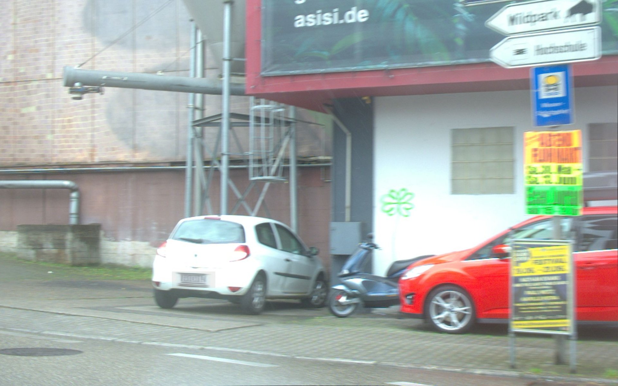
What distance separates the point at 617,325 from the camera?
13235 mm

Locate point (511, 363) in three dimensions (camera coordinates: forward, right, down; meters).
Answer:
(11.47, 2.13, 1.81)

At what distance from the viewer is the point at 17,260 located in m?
26.7

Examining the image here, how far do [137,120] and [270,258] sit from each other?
12001 millimetres

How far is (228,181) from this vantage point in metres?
26.4

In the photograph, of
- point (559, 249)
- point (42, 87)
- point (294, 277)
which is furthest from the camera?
point (42, 87)

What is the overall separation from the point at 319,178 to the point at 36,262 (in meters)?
7.12

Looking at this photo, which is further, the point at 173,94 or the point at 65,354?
the point at 173,94

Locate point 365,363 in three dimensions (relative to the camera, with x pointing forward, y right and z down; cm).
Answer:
(1149, 61, 181)

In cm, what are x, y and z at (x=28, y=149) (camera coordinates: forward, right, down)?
(2937, -742, -106)

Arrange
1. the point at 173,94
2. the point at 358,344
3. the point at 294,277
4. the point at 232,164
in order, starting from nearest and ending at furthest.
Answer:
the point at 358,344
the point at 294,277
the point at 232,164
the point at 173,94

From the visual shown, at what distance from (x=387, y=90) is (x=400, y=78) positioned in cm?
43

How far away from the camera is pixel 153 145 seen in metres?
27.7

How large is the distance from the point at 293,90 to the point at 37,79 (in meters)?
14.7

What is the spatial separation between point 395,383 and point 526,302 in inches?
78.5

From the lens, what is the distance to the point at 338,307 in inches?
634

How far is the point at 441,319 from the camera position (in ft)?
46.3

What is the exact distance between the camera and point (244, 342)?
1297 centimetres

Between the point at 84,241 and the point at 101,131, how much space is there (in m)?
3.18

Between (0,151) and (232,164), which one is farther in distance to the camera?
(0,151)

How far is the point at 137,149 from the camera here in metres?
27.9

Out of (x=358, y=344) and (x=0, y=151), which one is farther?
(x=0, y=151)

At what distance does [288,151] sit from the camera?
24253 millimetres
